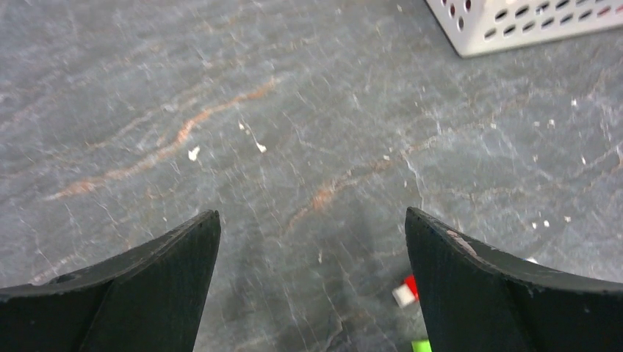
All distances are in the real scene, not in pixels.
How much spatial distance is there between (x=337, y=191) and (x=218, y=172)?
81 mm

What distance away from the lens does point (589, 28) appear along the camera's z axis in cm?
24.5

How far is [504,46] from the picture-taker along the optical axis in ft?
0.79

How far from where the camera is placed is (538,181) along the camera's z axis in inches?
7.87

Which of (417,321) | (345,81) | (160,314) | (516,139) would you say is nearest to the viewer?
(160,314)

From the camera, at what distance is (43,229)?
0.660 feet

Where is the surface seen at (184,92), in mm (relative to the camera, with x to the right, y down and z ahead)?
(-103, -65, 245)

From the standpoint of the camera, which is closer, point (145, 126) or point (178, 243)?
point (178, 243)

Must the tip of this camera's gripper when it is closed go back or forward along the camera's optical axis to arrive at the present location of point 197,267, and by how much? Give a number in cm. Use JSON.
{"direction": "back", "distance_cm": 3.1}

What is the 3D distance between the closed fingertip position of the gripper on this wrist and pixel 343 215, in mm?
51

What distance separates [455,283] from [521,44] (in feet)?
0.76

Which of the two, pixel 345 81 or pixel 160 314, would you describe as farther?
pixel 345 81

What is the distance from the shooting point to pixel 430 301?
4.64 inches

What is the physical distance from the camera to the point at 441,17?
256 millimetres

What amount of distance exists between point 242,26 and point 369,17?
111 mm

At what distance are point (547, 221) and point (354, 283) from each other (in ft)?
0.40

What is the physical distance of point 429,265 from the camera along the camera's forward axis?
0.388 feet

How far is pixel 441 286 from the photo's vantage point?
107 mm

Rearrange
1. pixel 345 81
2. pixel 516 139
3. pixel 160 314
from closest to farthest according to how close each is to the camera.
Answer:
pixel 160 314 < pixel 516 139 < pixel 345 81

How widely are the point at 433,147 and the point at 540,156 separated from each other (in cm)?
6.9

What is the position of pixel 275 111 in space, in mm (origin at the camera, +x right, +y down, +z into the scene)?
(-30, -48, 233)

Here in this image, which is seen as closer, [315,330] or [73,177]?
[315,330]

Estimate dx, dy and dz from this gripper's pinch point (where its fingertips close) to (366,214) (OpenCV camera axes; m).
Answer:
(0.033, 0.005, 0.046)

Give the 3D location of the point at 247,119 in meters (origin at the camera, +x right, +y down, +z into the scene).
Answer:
(-0.050, -0.042, 0.231)

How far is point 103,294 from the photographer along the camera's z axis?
6.7 centimetres

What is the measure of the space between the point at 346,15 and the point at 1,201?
29.2 centimetres

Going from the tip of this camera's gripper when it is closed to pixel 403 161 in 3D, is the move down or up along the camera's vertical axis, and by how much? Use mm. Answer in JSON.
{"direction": "up", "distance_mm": 29}
